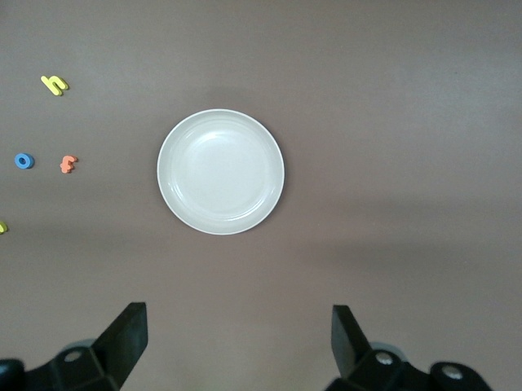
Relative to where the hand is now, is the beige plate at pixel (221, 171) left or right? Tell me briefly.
Confirmed: left.
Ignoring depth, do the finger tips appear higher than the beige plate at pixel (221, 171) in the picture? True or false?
False.
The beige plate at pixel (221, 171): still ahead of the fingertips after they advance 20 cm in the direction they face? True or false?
True.
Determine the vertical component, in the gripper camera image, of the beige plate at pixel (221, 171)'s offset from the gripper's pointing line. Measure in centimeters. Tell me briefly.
Jog 6.0 cm up.
